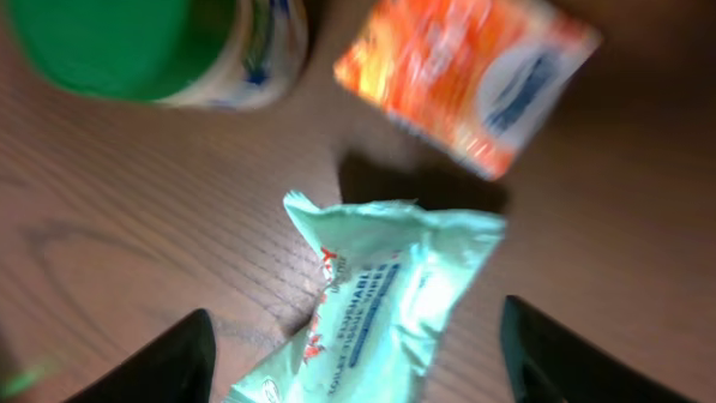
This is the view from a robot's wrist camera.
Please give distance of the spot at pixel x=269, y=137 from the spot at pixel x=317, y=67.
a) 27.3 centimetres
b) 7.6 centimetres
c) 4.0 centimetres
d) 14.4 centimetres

c

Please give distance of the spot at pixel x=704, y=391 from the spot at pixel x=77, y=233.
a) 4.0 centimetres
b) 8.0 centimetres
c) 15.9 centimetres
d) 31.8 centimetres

d

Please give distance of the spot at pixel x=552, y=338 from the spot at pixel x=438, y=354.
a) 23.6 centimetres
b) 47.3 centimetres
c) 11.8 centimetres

c

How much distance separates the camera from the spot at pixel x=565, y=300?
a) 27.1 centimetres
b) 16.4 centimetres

b

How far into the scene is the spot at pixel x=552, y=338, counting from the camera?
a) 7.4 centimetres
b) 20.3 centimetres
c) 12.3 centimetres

a

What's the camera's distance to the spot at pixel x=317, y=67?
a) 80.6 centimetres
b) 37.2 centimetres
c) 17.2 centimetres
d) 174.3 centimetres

c

